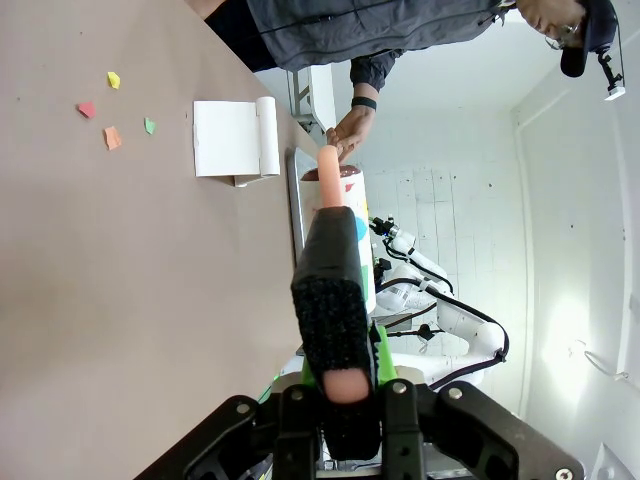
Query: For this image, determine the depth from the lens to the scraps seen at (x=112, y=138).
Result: Close to 10.9 in.
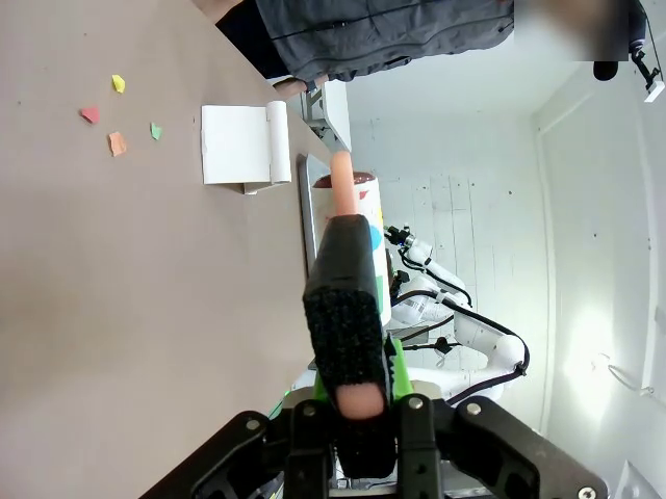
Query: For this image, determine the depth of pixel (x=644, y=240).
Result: Close to 81.8 in.
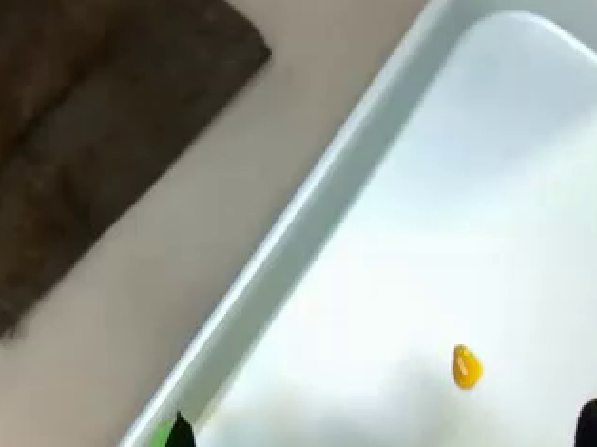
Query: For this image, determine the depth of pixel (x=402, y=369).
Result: Close to 9.6 in.
